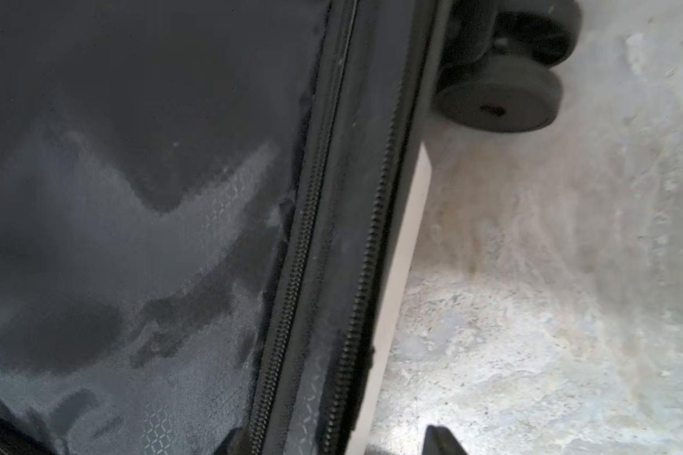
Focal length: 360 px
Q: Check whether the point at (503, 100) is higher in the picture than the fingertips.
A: yes
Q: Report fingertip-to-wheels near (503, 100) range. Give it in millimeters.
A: 151
